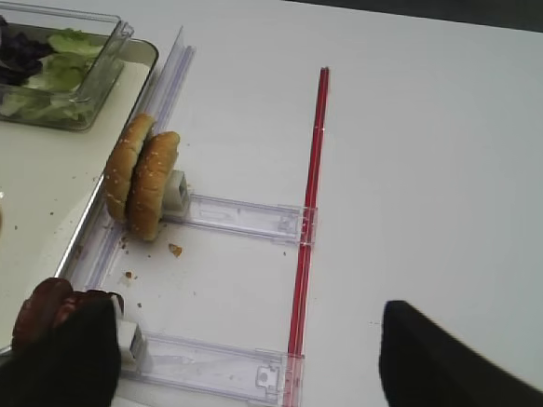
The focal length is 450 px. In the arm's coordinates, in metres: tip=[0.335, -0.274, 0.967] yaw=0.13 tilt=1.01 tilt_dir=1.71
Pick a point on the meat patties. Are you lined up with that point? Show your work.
Meat patties: pixel (44, 312)
Spot straight below the gripper: below the image
Error right in the image ≈ -0.124 m
Error up in the image ≈ 0.069 m
Image right, in the arm's axes = (cos(yaw), sin(yaw)) = (cos(0.13), sin(0.13)) = (0.992, 0.130)
Image up, in the arm's axes = (-sin(yaw), cos(yaw)) = (-0.130, 0.992)
Move = error right × image right + error up × image up = -0.124 × (0.992, 0.130) + 0.069 × (-0.130, 0.992) = (-0.132, 0.052) m
New position = tip + move = (0.335, -0.274) + (-0.132, 0.052) = (0.203, -0.222) m
Length of the move = √((-0.132)² + 0.052²) = 0.142 m
Lined up (within 0.02 m)? 0.142 ≥ 0.02, so no
